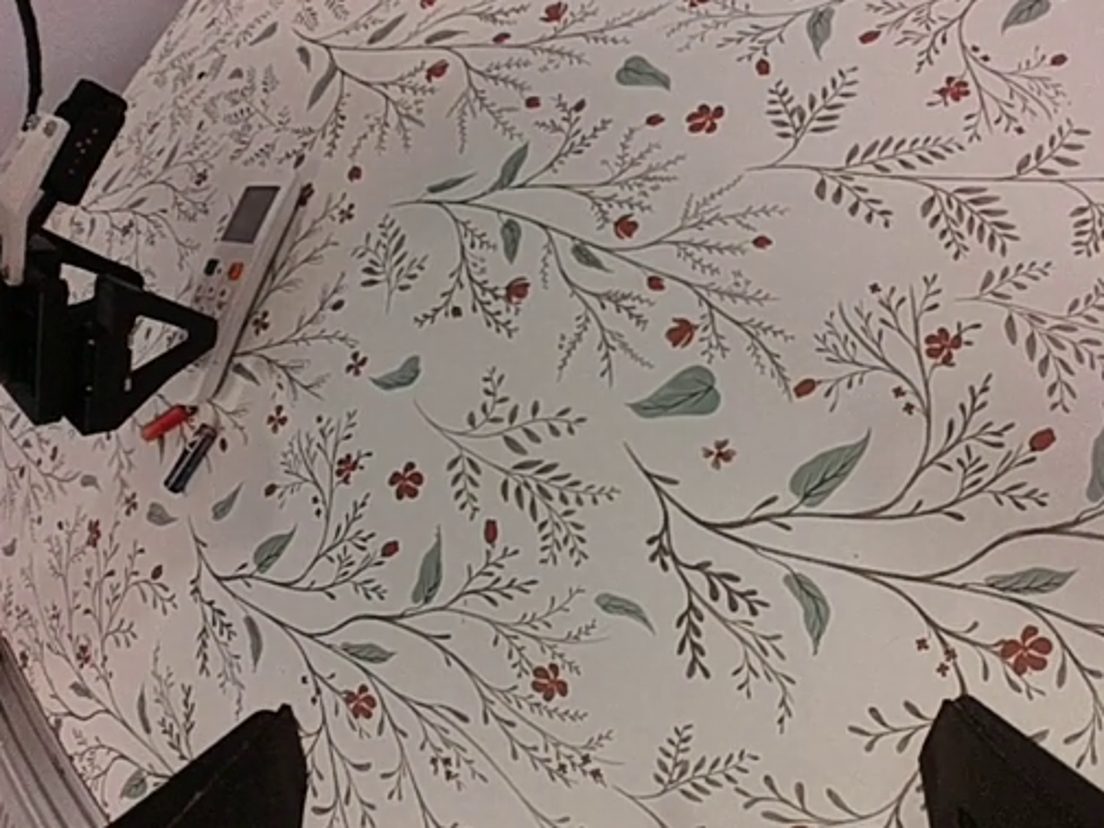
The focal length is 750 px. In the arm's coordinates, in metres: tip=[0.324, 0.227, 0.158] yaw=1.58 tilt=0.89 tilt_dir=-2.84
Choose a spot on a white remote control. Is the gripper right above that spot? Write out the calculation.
White remote control: pixel (242, 257)
Going straight down, the gripper lands at: (767, 704)
Error right in the picture: about -0.282 m
Error up in the picture: about 0.240 m
Picture right, in the arm's axes = (cos(yaw), sin(yaw)) = (cos(1.58), sin(1.58)) = (-0.009, 1.000)
Picture up, in the arm's axes = (-sin(yaw), cos(yaw)) = (-1.000, -0.009)
Move = error right * picture right + error up * picture up = -0.282 * (-0.009, 1.000) + 0.240 * (-1.000, -0.009) = (-0.237, -0.284) m
Target = tip + move = (0.324, 0.227) + (-0.237, -0.284) = (0.087, -0.057) m
Distance to move = sqrt((-0.237)^2 + (-0.284)^2) = 0.370 m
Lined up (within 0.02 m)? 0.370 >= 0.02, so no
